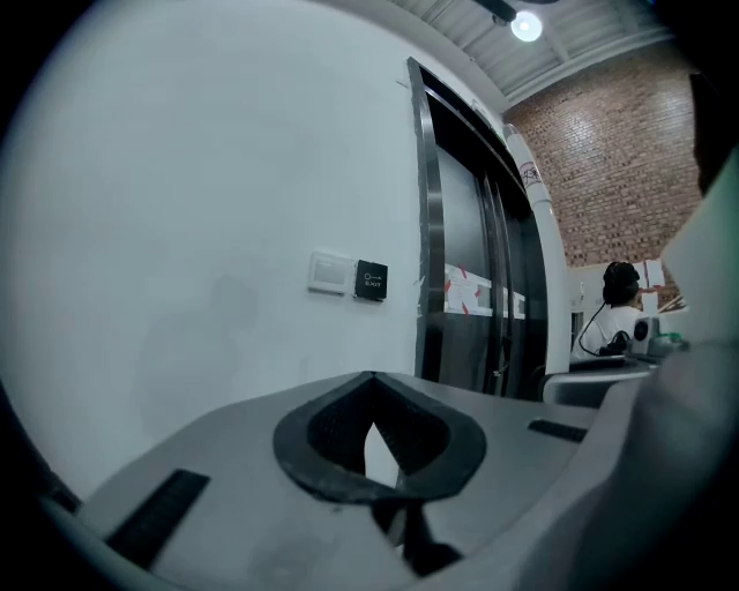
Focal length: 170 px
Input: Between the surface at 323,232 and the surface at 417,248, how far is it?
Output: approx 11.2 inches
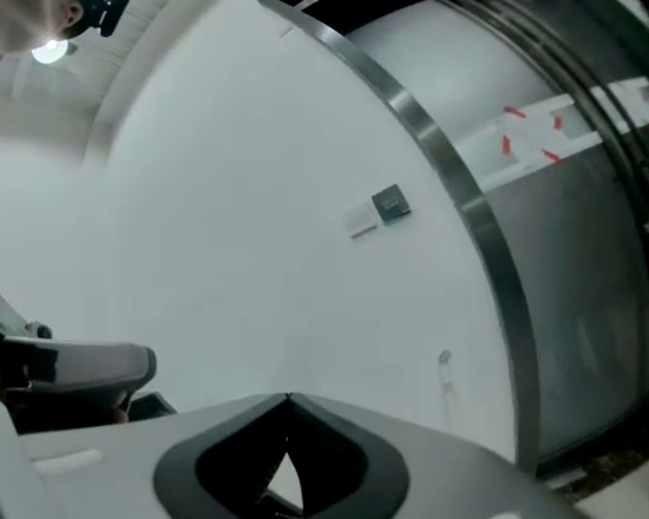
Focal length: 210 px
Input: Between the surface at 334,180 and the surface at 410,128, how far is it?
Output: approx 11.7 inches
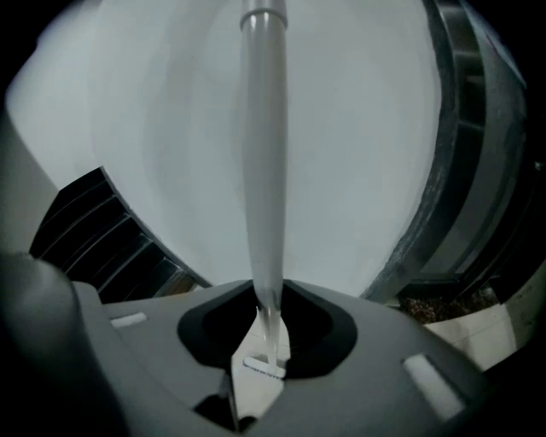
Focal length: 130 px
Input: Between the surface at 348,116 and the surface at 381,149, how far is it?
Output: approx 2.8 inches
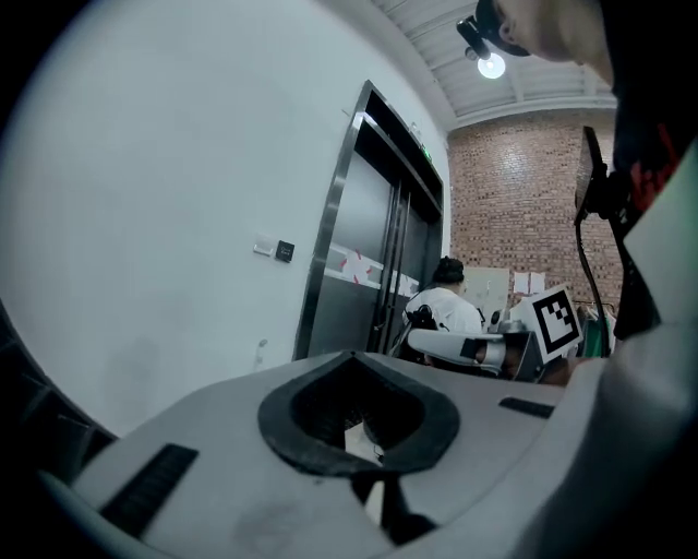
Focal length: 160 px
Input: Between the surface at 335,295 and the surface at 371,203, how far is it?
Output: approx 37.6 inches
